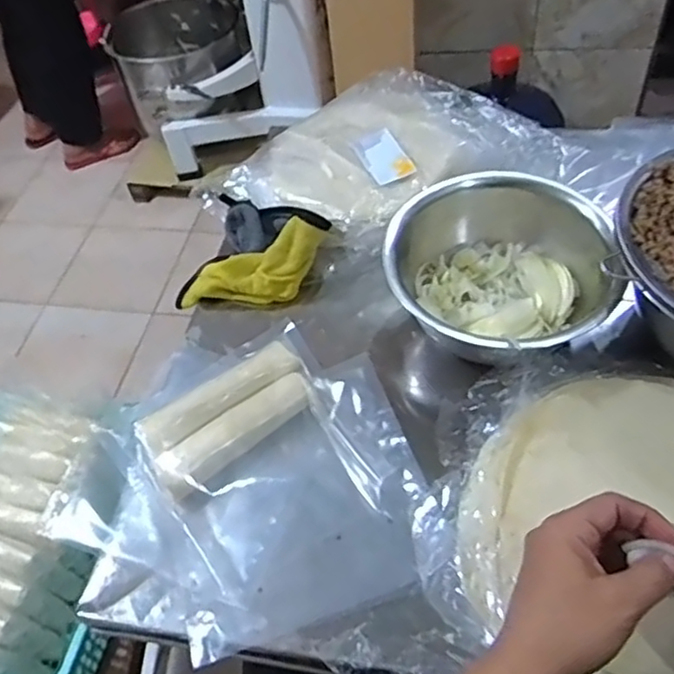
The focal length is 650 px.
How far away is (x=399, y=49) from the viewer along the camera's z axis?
1.324 metres

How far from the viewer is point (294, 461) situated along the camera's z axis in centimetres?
51.1

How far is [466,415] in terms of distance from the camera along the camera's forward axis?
53.4 centimetres

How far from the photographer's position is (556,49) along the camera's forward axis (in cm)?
140.2

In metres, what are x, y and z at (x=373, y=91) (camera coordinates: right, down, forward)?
(0.043, -0.294, 0.777)

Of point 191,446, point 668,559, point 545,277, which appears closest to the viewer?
point 668,559

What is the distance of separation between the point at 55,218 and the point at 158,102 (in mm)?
467

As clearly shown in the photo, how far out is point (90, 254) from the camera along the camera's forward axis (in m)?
1.821

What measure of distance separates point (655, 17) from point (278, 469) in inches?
50.70

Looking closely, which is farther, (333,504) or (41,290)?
(41,290)

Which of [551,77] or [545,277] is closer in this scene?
[545,277]

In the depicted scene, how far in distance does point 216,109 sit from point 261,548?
5.009 feet

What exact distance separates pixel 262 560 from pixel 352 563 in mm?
66

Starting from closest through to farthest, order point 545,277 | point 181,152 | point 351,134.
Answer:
point 545,277
point 351,134
point 181,152

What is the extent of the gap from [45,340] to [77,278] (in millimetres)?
325

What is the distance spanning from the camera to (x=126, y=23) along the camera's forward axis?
1.764 m

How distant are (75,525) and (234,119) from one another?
4.520ft

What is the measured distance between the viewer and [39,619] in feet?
2.200

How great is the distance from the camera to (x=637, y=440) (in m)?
0.486

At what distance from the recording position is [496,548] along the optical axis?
1.484 feet

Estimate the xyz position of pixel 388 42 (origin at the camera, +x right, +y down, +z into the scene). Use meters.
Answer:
(0.105, -0.599, 1.319)

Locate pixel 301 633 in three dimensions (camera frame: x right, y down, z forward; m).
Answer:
(-0.024, 0.204, 0.446)
